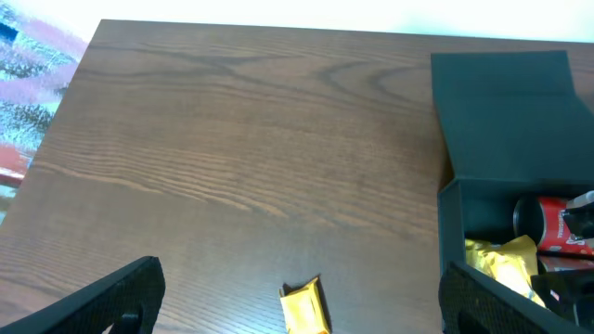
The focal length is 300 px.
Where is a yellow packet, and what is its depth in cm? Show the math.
Position in the image: (302, 305)
Opposite edges: (284, 314), (320, 306)
Span in the image = sqrt((320 - 284)**2 + (314 - 306)**2) = 37 px
Actual span ~ 4.8 cm
Depth = focal length * actual span / span in the image = 300 * 4.8 / 37 = 38.9 cm
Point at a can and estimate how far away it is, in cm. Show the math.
Position in the image: (539, 223)
Opposite edges: (551, 251), (557, 197)
Span in the image = sqrt((557 - 551)**2 + (251 - 197)**2) = 54 px
Actual span ~ 6.2 cm
Depth = focal length * actual span / span in the image = 300 * 6.2 / 54 = 34.4 cm
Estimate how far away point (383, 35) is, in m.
0.531
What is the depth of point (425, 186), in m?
0.438
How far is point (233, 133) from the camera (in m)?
0.517
